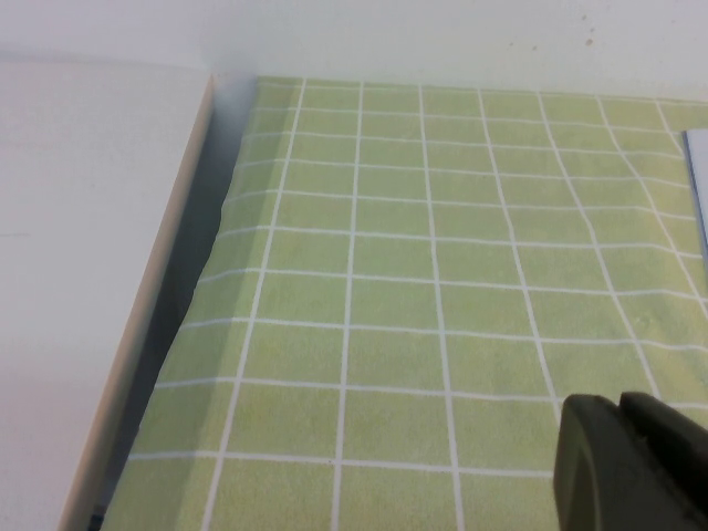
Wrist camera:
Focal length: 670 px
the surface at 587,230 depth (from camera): 41.6 cm
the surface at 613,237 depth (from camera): 41.1 cm
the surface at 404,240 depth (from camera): 40.0 cm
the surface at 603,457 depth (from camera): 8.8 cm
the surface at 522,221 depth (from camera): 42.0 cm
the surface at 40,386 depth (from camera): 30.8 cm
